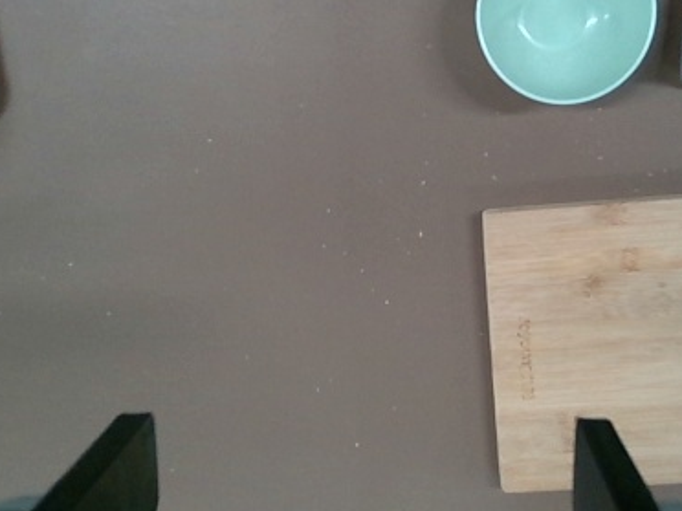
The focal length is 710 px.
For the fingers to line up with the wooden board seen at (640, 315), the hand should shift 18.7 cm right.
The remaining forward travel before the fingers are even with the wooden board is 37.6 cm.
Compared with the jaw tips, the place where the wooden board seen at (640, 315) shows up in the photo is higher.
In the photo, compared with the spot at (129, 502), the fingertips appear higher.
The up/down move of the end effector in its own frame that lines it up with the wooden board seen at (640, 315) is 9.2 cm down.
